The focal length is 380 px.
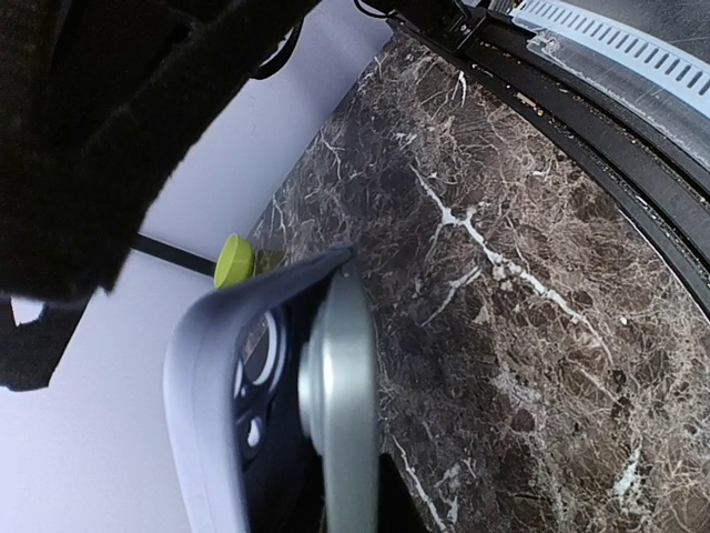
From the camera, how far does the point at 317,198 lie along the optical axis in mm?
576

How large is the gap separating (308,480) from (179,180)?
0.839 m

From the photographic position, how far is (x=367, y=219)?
43.9cm

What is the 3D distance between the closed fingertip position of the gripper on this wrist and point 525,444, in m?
0.165

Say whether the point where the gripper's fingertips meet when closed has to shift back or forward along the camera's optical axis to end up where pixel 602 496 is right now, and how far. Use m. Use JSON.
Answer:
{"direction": "forward", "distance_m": 0.056}

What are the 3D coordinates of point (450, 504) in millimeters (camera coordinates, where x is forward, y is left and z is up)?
(226, -74, -167)

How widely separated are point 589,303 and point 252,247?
26.11 inches

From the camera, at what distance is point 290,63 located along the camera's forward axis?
64.6cm

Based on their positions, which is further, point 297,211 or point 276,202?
point 276,202

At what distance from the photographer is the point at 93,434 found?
528mm

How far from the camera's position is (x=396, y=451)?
0.938 ft

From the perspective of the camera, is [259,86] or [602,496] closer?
[602,496]

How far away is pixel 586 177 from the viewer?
223 millimetres

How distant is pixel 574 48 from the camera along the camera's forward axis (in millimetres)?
249

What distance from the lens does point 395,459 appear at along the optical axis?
11.17 inches

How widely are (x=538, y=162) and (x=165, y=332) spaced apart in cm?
78.0

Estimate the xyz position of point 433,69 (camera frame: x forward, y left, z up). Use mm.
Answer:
(427, -110, 249)

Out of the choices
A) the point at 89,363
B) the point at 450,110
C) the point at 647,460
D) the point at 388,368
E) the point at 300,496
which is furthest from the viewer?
the point at 89,363

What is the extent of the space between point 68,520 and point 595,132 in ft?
2.688

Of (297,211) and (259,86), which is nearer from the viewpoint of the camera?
(297,211)

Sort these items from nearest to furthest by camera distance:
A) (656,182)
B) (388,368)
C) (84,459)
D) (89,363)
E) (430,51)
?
1. (656,182)
2. (388,368)
3. (430,51)
4. (84,459)
5. (89,363)

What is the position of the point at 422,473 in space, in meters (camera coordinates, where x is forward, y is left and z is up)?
(0.258, -0.058, -0.157)

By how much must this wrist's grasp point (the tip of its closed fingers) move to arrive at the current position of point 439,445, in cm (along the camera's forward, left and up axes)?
(16.3, -6.7, -7.8)

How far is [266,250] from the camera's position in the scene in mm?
688

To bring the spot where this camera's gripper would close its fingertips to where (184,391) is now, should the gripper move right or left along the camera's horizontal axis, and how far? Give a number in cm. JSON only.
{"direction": "left", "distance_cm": 2.4}

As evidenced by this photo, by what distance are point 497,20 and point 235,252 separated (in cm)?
56.4

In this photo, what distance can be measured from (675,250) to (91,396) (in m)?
0.816
